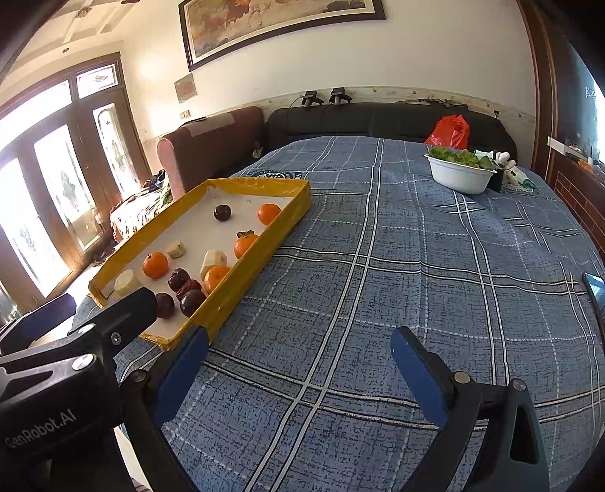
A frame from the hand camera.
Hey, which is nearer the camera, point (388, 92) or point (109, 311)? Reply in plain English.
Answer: Point (109, 311) is closest.
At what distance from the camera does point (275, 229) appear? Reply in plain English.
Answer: The depth is 0.28 m.
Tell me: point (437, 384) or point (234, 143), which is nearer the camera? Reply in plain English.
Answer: Point (437, 384) is closer to the camera.
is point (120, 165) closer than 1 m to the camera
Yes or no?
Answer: No
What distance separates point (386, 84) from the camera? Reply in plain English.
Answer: Somewhere near 1.23 m.
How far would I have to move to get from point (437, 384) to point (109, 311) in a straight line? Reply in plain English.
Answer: The distance is about 0.13 m.
